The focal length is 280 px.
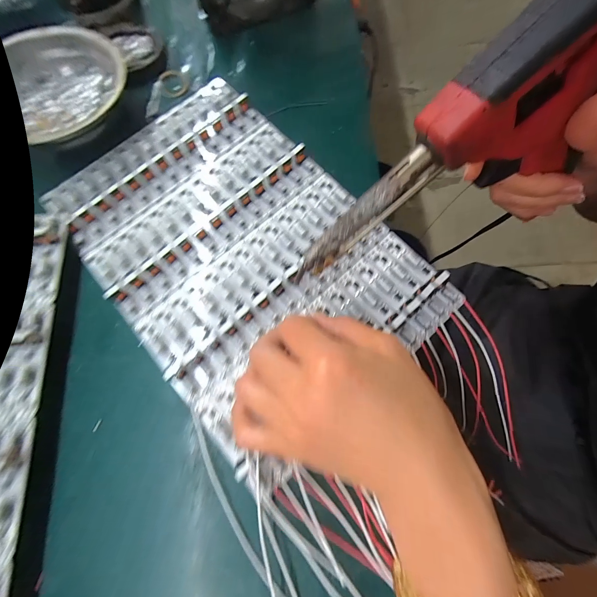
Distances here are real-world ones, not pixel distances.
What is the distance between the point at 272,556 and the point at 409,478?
0.102 metres

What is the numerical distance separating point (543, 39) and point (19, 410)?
33.4cm

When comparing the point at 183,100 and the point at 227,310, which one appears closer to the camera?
the point at 227,310

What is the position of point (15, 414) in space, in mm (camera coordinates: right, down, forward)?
(-182, 75, 180)

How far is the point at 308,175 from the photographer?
0.235 m

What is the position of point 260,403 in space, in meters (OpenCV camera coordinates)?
(-0.020, 0.056, 0.150)

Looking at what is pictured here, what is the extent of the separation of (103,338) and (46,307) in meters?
0.043

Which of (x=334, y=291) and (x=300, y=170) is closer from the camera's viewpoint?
(x=334, y=291)

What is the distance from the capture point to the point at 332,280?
0.695 feet

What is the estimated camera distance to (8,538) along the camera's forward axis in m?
0.161

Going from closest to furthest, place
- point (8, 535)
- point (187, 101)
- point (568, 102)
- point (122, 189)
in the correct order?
point (568, 102) → point (8, 535) → point (122, 189) → point (187, 101)

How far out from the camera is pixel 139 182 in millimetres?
236

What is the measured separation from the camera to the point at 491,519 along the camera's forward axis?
0.113m

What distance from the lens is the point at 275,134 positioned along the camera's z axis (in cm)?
24.4

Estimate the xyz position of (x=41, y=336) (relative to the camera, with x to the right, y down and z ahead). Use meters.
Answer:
(-0.178, 0.027, 0.193)

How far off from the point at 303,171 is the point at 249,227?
0.066 meters

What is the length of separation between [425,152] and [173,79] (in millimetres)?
282

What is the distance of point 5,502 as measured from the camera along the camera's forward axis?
16.5 cm

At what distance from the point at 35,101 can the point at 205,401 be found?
32.4 centimetres

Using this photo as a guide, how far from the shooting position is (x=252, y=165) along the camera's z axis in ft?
0.786

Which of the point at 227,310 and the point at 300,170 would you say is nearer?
the point at 227,310

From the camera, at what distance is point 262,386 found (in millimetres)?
151

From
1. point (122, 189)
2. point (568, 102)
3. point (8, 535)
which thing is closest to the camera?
point (568, 102)
